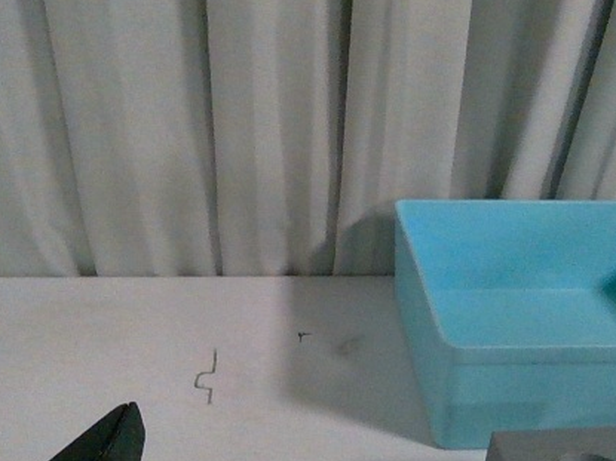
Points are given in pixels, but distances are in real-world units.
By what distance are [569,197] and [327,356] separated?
0.30 meters

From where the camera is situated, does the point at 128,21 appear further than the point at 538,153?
No

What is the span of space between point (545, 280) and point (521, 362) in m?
0.27

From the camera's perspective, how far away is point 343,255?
632 mm

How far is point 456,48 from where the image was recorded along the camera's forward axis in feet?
1.72

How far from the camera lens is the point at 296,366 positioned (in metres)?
0.51

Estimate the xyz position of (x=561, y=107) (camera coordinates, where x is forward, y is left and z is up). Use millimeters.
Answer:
(562, -238, 115)

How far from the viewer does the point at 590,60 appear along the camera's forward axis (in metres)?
0.55

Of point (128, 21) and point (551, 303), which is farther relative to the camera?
point (551, 303)

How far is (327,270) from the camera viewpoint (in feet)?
2.12

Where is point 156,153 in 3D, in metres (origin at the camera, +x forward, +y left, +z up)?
(0.565, 0.141, 0.071)

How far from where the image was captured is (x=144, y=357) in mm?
518

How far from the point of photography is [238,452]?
1.383ft

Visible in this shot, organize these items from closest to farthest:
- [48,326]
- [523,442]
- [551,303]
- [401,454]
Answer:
1. [523,442]
2. [401,454]
3. [48,326]
4. [551,303]

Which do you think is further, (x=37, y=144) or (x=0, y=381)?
(x=37, y=144)

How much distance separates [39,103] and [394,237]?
1.178 ft

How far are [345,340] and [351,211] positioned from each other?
0.13m

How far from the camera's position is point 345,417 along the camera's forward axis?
1.489 feet

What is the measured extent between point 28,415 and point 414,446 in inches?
11.85

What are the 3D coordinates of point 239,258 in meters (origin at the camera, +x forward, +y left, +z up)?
(0.634, 0.073, -0.031)

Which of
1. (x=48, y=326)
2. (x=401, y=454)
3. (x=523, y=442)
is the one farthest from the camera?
(x=48, y=326)

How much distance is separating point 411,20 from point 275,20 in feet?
0.37

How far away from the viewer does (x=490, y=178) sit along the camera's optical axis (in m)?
0.61
